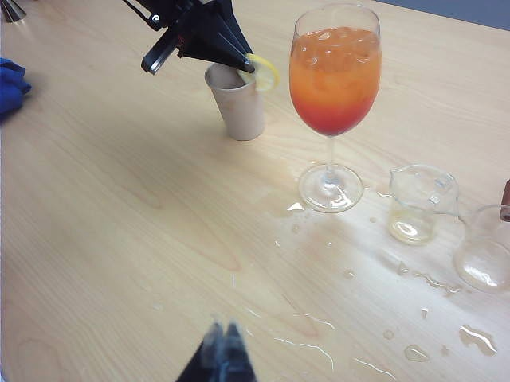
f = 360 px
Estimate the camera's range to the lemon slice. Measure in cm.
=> 42.6 cm
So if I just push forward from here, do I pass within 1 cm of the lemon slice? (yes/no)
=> no
